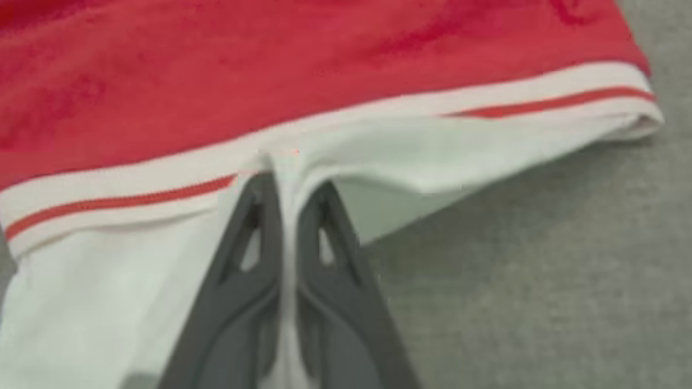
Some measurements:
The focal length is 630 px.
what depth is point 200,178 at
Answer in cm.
15.0

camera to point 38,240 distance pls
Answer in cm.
14.0

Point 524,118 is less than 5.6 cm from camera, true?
no

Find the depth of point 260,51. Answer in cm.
17.1

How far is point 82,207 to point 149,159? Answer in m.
0.020

